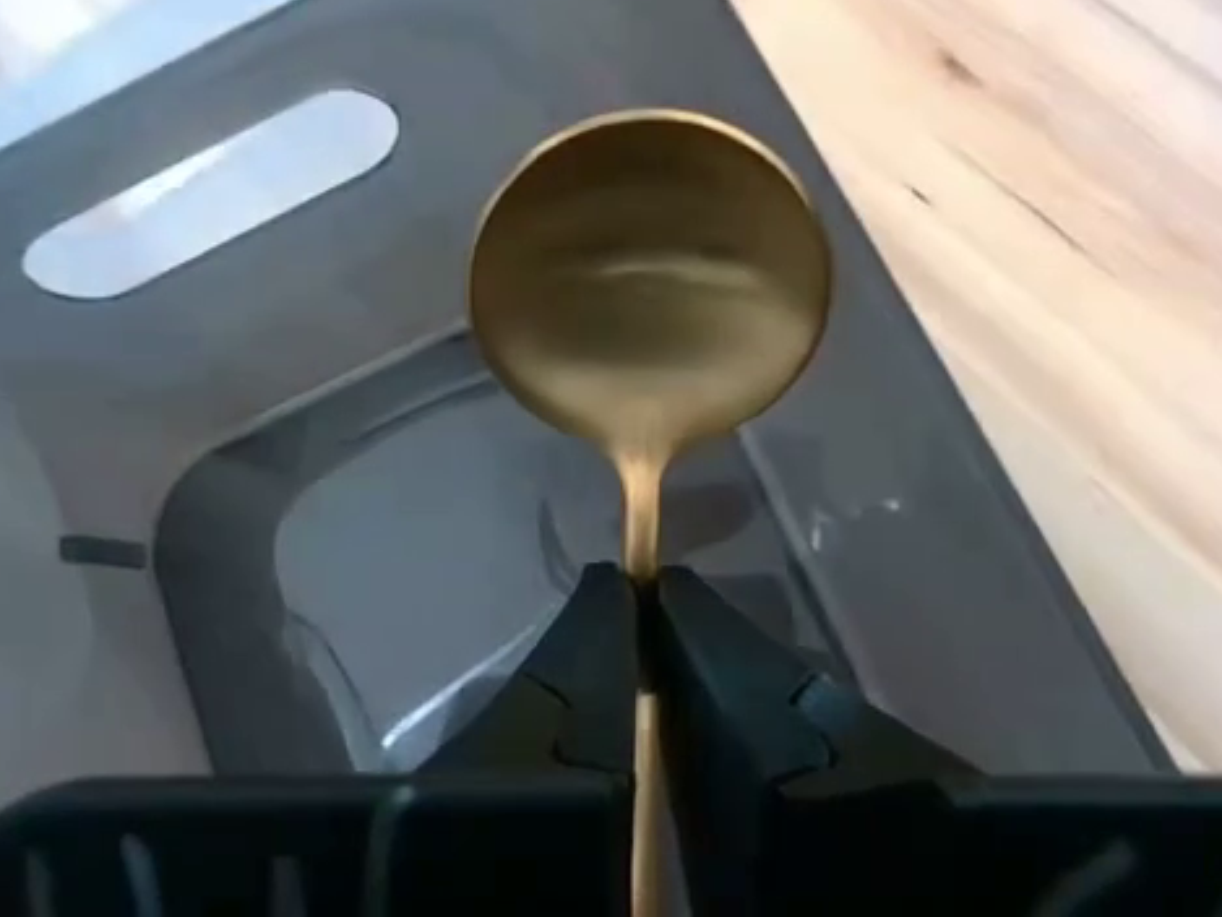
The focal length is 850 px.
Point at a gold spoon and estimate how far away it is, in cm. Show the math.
Position in the image: (650, 280)
Edges: (552, 423), (748, 137)
Size in the image = √((748 − 552)² + (423 − 137)²) = 347 px
Real size ≈ 3.7 cm
Distance = focal length × real size ÷ size in the image = 850 × 3.7 ÷ 347 = 9.1 cm
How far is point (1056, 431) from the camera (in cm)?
15.9
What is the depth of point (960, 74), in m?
0.178
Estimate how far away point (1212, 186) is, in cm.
16.4
